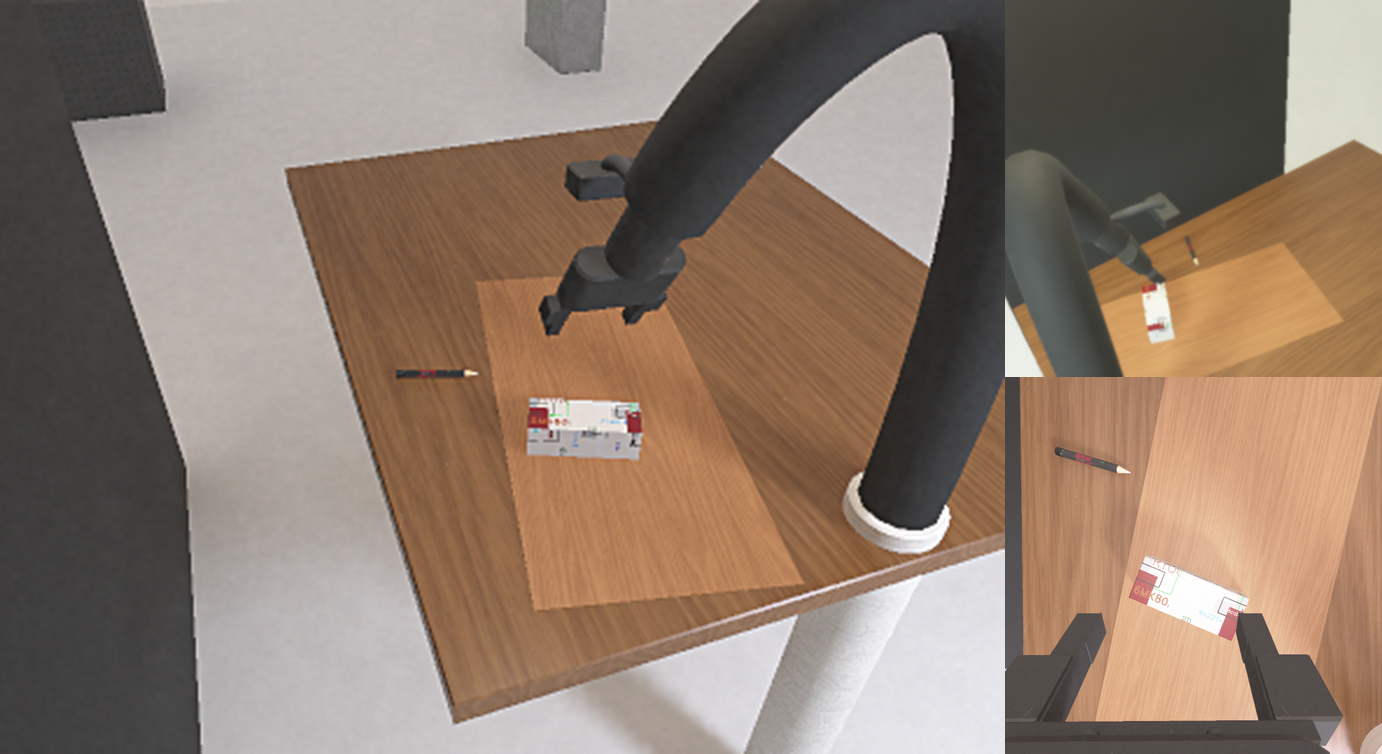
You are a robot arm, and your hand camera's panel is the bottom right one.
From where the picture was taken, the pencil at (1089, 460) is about 25.9 cm away.
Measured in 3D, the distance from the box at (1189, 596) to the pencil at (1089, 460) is 19.5 cm.
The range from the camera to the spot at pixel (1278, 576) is 25.7 cm.
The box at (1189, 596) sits 22.5 cm from the camera.
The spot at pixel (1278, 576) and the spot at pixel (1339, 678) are 13.7 cm apart.
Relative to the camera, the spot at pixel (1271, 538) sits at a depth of 25.7 cm.
